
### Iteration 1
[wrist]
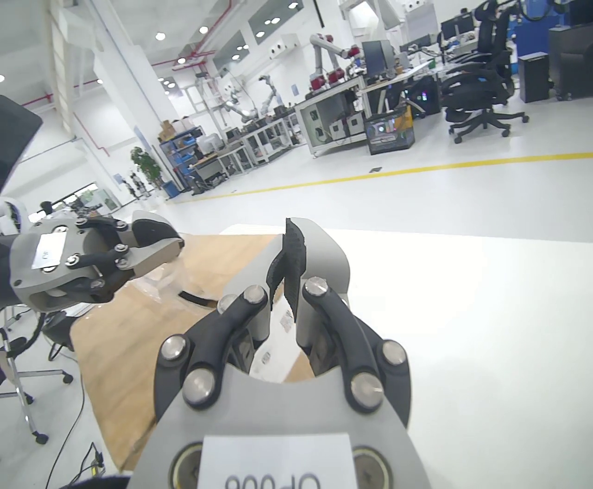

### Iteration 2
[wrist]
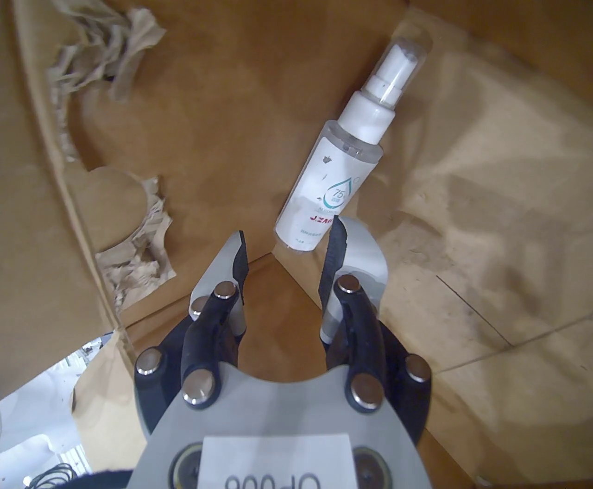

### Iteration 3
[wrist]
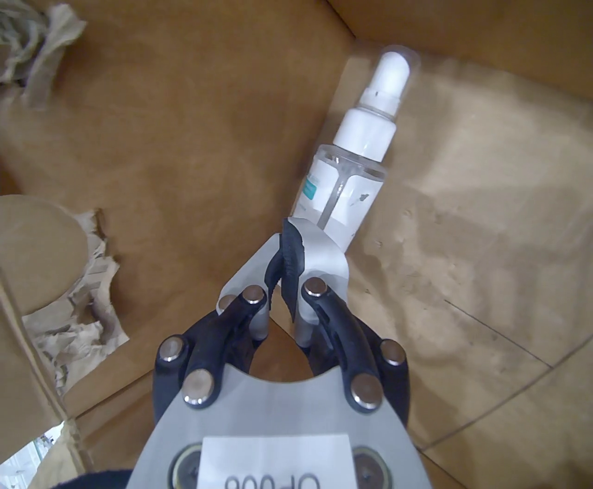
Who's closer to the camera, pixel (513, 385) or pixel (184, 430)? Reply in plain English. Pixel (184, 430) is closer to the camera.
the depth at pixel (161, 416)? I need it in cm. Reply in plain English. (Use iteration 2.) About 5.7 centimetres.
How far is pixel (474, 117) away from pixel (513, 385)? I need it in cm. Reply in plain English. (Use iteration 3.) It comes to 14.3 centimetres.
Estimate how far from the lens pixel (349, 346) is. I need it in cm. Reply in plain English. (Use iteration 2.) Approximately 6.7 centimetres.
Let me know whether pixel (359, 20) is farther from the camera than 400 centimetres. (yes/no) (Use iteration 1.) yes
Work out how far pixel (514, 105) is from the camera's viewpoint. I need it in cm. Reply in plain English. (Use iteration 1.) Around 223.2 centimetres.
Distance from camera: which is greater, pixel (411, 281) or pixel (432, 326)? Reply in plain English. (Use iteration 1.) Pixel (411, 281) is further away.
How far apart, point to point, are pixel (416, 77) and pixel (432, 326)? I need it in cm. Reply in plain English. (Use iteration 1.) Close to 396.9 centimetres.
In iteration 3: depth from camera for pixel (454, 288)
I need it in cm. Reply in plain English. Depth: 12.0 centimetres.
